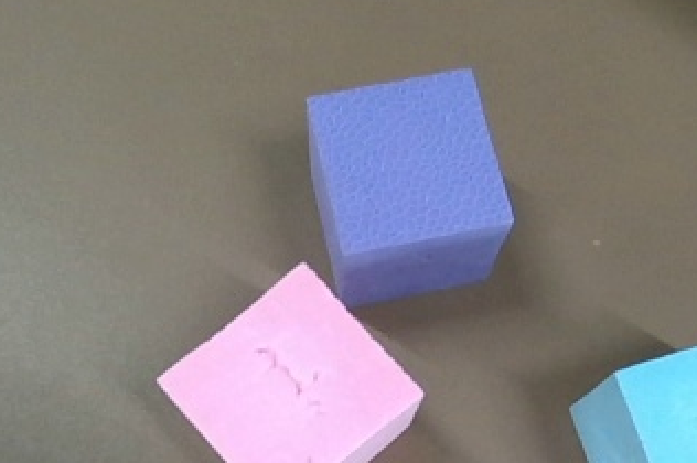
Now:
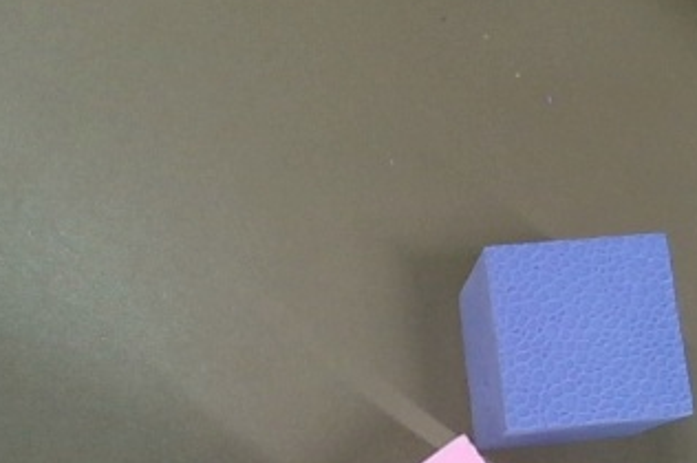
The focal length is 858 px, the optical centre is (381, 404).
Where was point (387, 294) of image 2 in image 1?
[244, 180]
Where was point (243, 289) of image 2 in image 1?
[110, 192]
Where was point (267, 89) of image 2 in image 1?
[116, 12]
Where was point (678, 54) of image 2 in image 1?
out of view
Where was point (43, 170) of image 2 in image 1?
out of view
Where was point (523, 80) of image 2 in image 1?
out of view
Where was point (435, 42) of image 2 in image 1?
out of view
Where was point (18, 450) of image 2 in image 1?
out of view
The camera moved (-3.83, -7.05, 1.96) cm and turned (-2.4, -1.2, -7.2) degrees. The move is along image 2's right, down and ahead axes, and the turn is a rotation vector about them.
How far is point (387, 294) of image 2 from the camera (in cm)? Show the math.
In image 1: (244, 180)
Lens distortion: small
With the camera's turn undone = (244, 180) rotated by (2.4, 1.2, 7.2) degrees = (292, 127)
Disparity in y = 127 - 294 = -167 px
Pixels from centre = 127 - 404 = -277 px
Depth = (focal length * move down - pixels from centre * move ahead) / disparity = (858 * (-7.05) - (-277) * 1.96) / (-167) = (-6048.9 - (-542.92)) / (-167) = -5505.98 / (-167) = 33.0 cm
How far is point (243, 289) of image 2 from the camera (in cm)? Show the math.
In image 1: (110, 192)
Lens distortion: small
With the camera's turn undone = (110, 192) rotated by (2.4, 1.2, 7.2) degrees = (157, 123)
Disparity in y = 123 - 289 = -166 px
Pixels from centre = 123 - 404 = -281 px
Depth = (focal length * move down - pixels from centre * move ahead) / disparity = (858 * (-7.05) - (-281) * 1.96) / (-166) = (-6048.9 - (-550.76)) / (-166) = -5498.14 / (-166) = 33.1 cm
